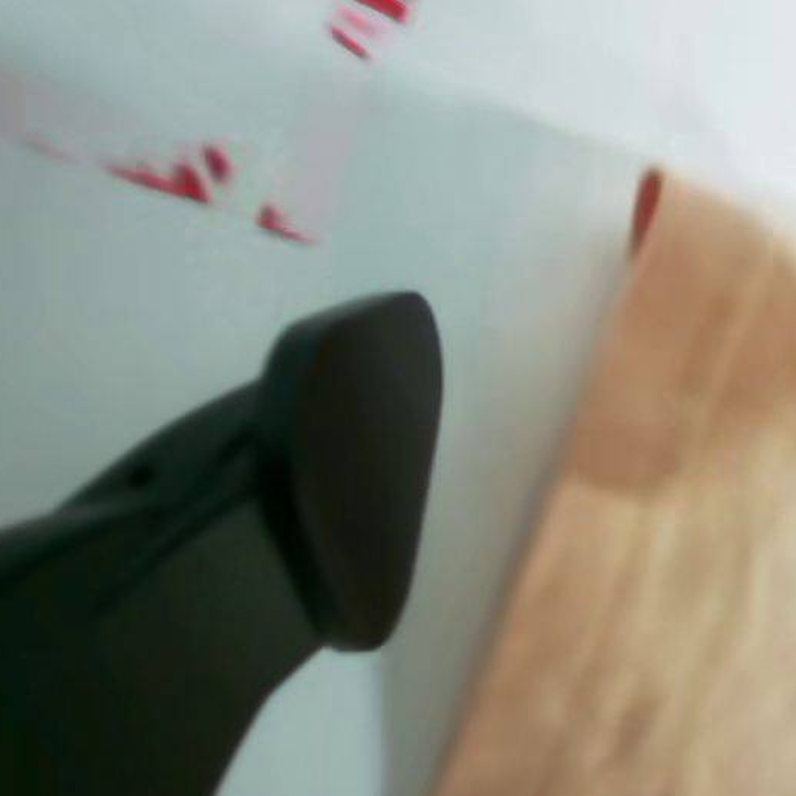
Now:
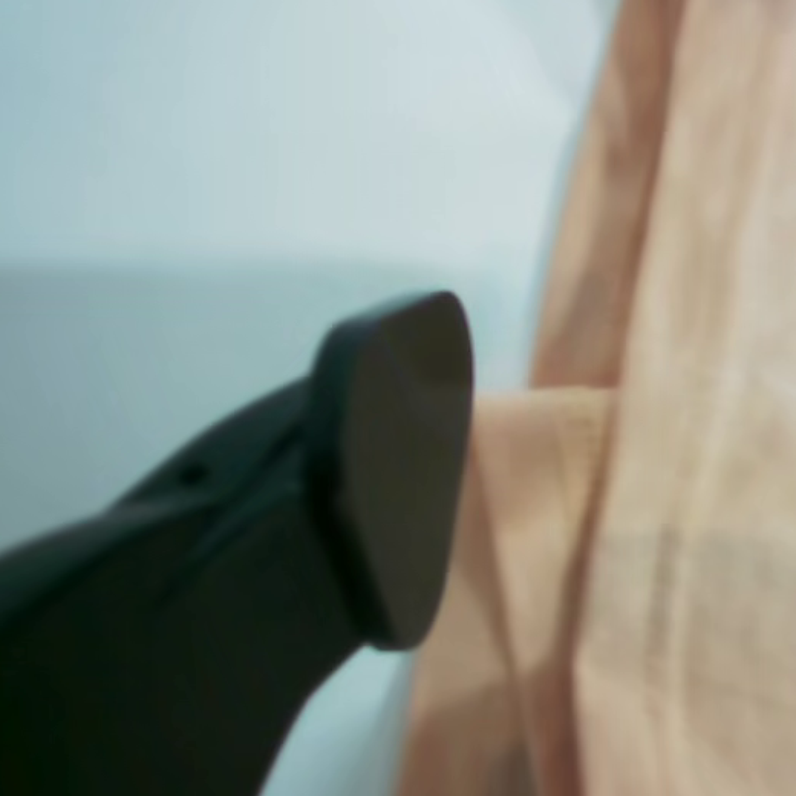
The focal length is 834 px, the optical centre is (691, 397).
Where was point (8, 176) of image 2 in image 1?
hidden
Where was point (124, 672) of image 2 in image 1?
on the gripper
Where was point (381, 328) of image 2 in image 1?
on the gripper
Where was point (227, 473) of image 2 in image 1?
on the gripper
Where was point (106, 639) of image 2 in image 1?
on the gripper
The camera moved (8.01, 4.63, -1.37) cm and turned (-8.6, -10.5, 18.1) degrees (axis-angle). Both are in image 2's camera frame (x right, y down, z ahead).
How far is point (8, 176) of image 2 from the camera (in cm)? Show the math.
Match in image 1: hidden, so can't triangulate
Depth ≈ 14.3 cm
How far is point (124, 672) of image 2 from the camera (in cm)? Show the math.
Match in image 1: it moves with the camera, so can't triangulate
Depth ≈ 6.1 cm
